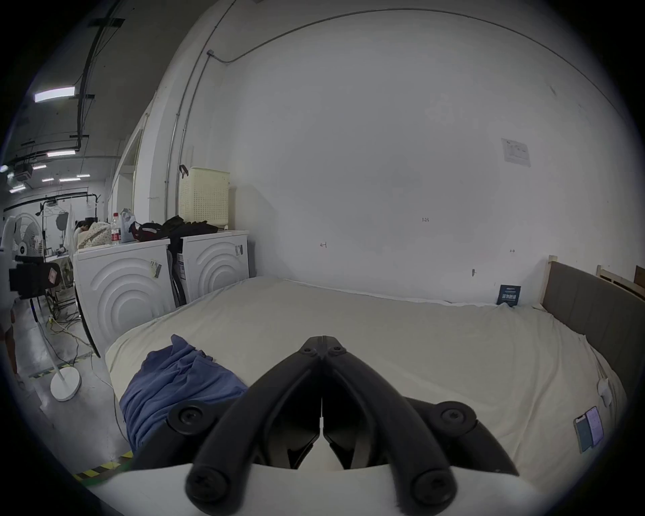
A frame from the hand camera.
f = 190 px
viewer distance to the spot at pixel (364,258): 46 inches
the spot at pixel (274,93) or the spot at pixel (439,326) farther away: The spot at pixel (274,93)
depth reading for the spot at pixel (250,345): 22 inches
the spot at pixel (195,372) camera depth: 14 inches
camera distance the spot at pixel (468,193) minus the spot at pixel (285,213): -21 inches
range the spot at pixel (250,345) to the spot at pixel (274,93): 76 inches
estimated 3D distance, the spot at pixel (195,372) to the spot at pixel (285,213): 47 inches
